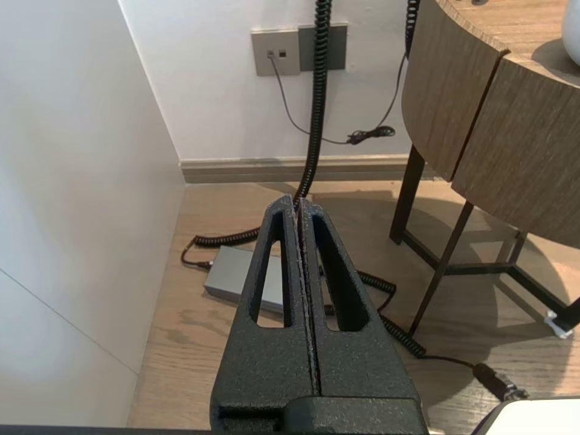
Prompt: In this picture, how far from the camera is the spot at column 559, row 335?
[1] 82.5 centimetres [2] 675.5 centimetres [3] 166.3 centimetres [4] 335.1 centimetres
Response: 1

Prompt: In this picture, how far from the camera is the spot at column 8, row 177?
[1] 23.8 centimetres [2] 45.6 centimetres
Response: 2

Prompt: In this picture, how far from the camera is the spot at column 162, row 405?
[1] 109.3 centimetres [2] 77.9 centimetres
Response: 2

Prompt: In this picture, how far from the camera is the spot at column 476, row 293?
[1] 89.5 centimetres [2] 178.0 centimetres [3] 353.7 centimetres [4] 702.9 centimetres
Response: 1

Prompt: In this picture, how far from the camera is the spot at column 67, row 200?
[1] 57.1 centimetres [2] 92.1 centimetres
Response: 1

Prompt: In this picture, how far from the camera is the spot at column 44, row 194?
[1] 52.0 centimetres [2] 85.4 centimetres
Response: 1

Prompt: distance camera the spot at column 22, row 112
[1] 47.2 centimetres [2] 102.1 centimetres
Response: 1

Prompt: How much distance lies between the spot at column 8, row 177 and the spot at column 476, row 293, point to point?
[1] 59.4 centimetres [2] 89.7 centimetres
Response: 2

